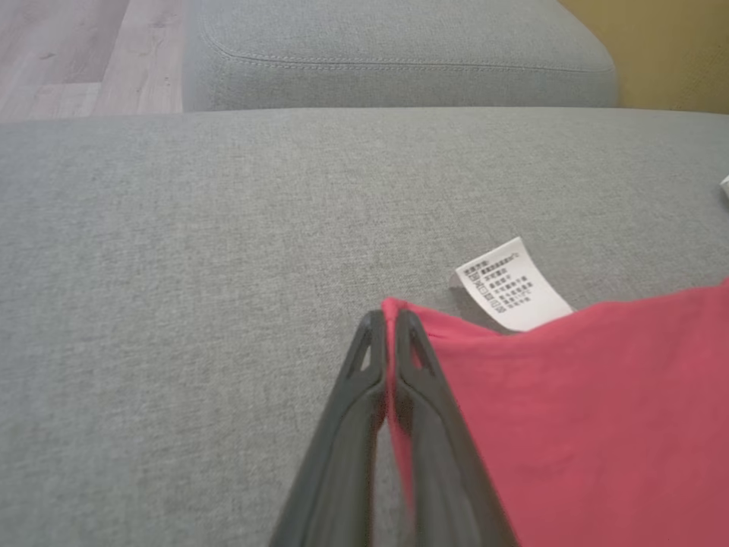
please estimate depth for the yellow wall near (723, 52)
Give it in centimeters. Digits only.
42.2

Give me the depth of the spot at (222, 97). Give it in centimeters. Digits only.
38.6

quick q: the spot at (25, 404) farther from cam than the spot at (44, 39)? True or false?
False

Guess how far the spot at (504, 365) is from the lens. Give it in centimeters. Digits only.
13.2

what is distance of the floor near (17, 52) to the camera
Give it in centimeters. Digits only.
96.9

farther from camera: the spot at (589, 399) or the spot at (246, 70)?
spot at (246, 70)

